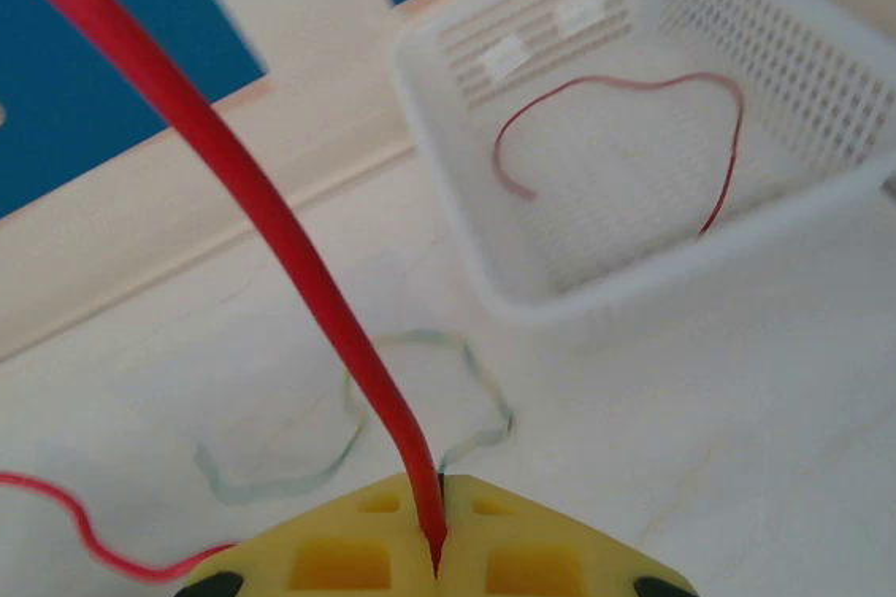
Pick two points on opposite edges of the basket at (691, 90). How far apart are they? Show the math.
Actual size ≈ 26.0 cm
Edge pixels: (446, 201), (854, 17)
Apparent size = sqrt((854 - 446)^2 + (201 - 17)^2) = 448 px
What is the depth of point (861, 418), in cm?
33.3
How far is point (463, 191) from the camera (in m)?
0.43
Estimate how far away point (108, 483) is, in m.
0.51
